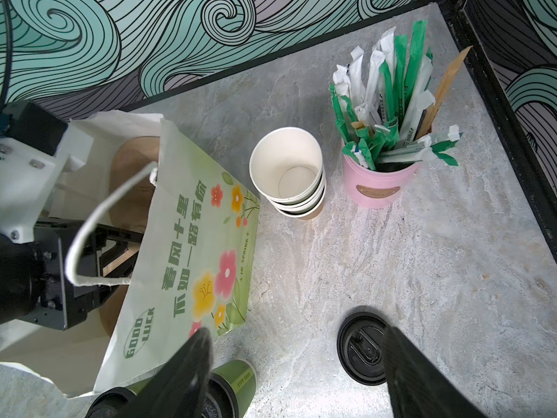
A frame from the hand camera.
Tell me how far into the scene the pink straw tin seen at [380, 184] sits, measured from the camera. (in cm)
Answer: 29.1
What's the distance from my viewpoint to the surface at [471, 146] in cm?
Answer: 38.0
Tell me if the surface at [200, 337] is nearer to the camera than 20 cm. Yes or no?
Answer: Yes
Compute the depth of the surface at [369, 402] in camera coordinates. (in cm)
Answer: 8.1
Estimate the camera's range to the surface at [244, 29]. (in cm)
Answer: 51.9
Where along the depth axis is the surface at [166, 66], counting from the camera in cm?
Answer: 57.4
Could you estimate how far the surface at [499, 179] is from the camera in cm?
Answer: 35.7
